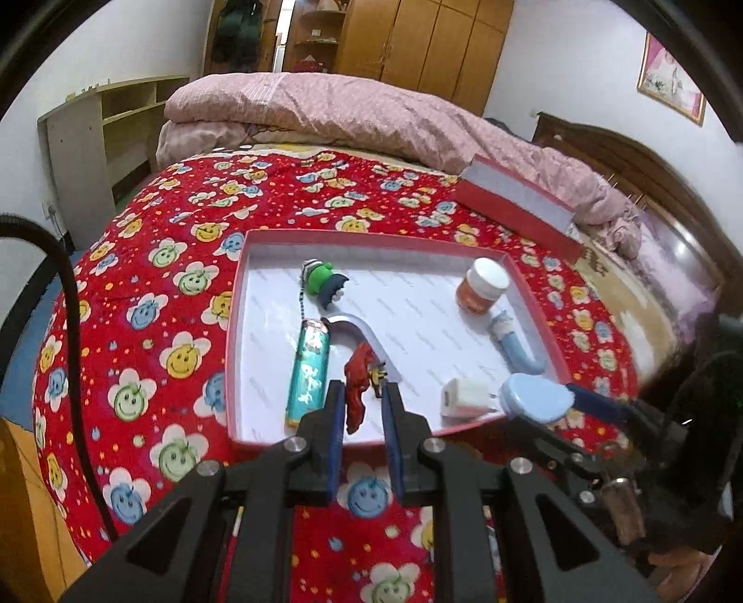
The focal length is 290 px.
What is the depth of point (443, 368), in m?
0.223
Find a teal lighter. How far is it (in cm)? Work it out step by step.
Location: (313, 346)
Endpoints: (292, 371), (325, 376)
Apparent size = √((325 − 292)² + (376 − 371)²) = 33 px
Physical size ≈ 2.2 cm
Depth = focal length × physical size ÷ apparent size = 290 × 2.2 ÷ 33 = 19.3 cm
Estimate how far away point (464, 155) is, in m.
0.665
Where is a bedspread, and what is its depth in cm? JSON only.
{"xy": [156, 281], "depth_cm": 20.8}
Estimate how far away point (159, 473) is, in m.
0.127
